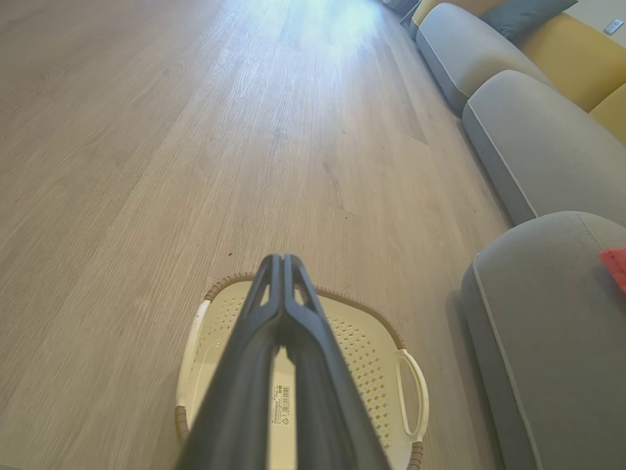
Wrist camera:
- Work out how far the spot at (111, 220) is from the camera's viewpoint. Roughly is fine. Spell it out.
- fifty-five centimetres
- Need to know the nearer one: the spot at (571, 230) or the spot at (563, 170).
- the spot at (571, 230)
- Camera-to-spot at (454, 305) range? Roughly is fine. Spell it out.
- eighty-three centimetres
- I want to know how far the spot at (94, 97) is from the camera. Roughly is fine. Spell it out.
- seventy-one centimetres
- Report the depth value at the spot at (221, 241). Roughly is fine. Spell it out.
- sixty-three centimetres
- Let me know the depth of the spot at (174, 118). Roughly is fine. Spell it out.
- seventy-eight centimetres
